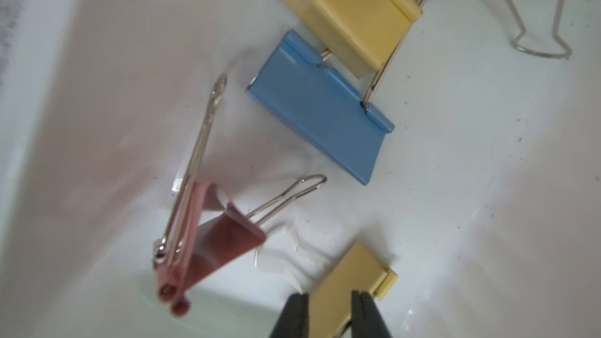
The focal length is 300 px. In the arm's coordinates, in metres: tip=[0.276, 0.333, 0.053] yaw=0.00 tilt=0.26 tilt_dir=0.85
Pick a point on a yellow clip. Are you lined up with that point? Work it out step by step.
Yellow clip: at (348, 281)
Spot straight below the gripper: (319, 237)
Error right in the image: about 0.012 m
Error up in the image: about -0.018 m
Image right, in the arm's axes = (cos(yaw), sin(yaw)) = (cos(0.00), sin(0.00)) = (1.000, 0.000)
Image up, in the arm's axes = (-sin(yaw), cos(yaw)) = (0.000, 1.000)
Move = error right * image right + error up * image up = 0.012 * (1.000, 0.000) + (-0.018) * (0.000, 1.000) = (0.012, -0.018) m
New position = tip + move = (0.276, 0.333) + (0.012, -0.018) = (0.288, 0.315) m
Distance to move = sqrt(0.012^2 + (-0.018)^2) = 0.022 m
Lined up (within 0.02 m)? 0.022 >= 0.02, so no
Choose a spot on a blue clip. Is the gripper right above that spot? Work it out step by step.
Blue clip: at (320, 106)
Spot straight below the gripper: (319, 237)
Error right in the image: about -0.001 m
Error up in the image: about 0.056 m
Image right, in the arm's axes = (cos(yaw), sin(yaw)) = (cos(0.00), sin(0.00)) = (1.000, 0.000)
Image up, in the arm's axes = (-sin(yaw), cos(yaw)) = (0.000, 1.000)
Move = error right * image right + error up * image up = -0.001 * (1.000, 0.000) + 0.056 * (0.000, 1.000) = (-0.001, 0.056) m
New position = tip + move = (0.276, 0.333) + (-0.001, 0.056) = (0.275, 0.389) m
Distance to move = sqrt((-0.001)^2 + 0.056^2) = 0.056 m
Lined up (within 0.02 m)? 0.056 >= 0.02, so no
